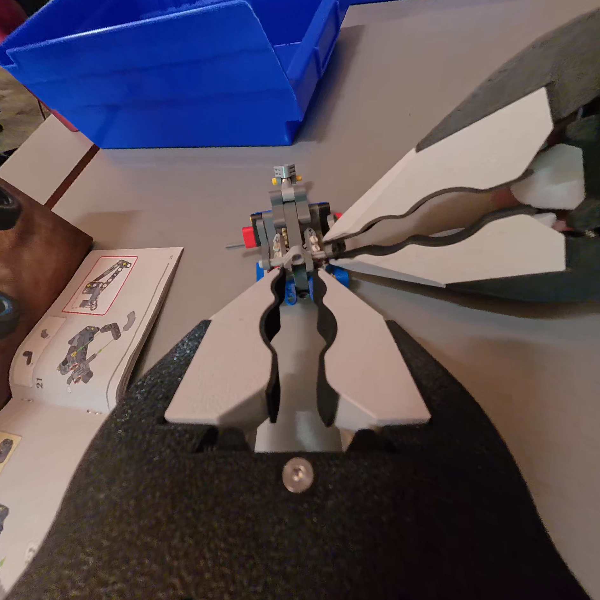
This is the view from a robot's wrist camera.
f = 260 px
From where the picture was taken, point (294, 334) is about seven inches away.
The camera sees point (72, 56) at a depth of eight inches.
The depth of point (171, 200) is ten inches.
From the lens, point (89, 105) is about ten inches away.
Looking through the camera, point (86, 85) is about nine inches away.
